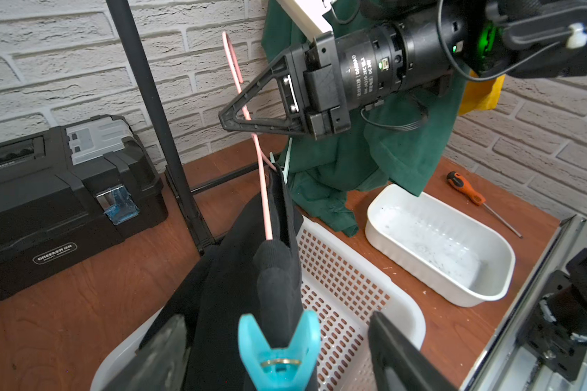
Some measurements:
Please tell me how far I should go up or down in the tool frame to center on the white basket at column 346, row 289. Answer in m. down by 0.243 m
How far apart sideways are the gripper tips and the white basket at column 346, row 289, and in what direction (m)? right by 0.116 m
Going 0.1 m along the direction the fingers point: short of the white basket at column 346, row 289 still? yes
